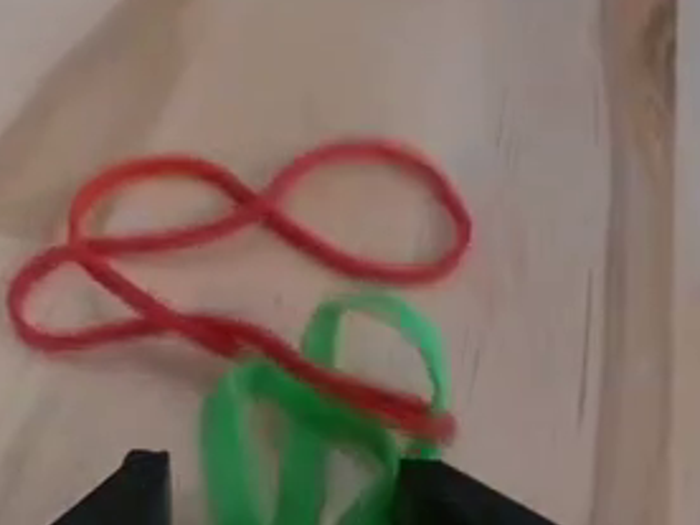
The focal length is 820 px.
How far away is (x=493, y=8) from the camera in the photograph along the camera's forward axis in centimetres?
18.8

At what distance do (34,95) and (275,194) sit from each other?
0.190 ft

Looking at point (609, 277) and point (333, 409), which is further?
point (609, 277)

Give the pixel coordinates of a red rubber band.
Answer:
(254, 209)

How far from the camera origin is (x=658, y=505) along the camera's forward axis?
117 millimetres

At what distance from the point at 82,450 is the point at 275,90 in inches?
3.34

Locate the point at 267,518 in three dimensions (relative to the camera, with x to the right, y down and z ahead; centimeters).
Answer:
(-1.1, 3.5, 11.0)

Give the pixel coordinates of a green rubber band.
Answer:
(280, 470)

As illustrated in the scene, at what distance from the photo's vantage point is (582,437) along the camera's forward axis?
123 mm

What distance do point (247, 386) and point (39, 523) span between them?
3.6 centimetres

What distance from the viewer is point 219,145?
0.156 metres

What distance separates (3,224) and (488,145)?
0.294 ft

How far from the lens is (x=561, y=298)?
0.139 m

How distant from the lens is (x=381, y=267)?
0.453 feet

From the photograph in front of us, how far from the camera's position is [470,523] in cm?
8.3

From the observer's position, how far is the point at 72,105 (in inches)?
6.36

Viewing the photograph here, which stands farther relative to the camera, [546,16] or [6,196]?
[546,16]

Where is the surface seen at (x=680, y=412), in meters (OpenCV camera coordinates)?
(0.047, 0.022, 0.127)

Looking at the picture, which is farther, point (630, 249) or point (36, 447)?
point (630, 249)
